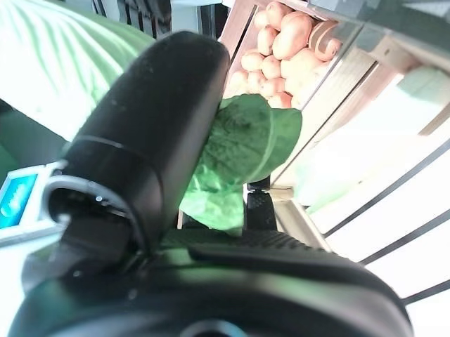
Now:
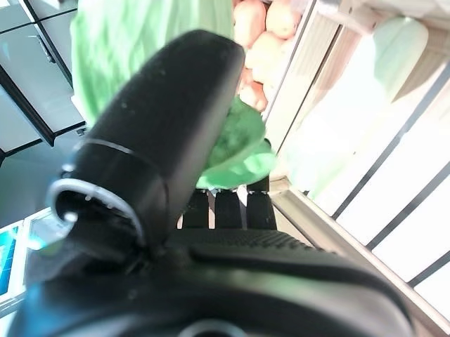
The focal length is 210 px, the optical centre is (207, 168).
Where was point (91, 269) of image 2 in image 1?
on the gripper
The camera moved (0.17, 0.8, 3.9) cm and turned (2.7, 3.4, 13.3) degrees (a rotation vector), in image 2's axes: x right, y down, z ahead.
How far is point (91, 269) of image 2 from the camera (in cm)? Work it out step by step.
Same point in image 1: it moves with the camera, so can't triangulate
Depth by eye ≈ 5.0 cm
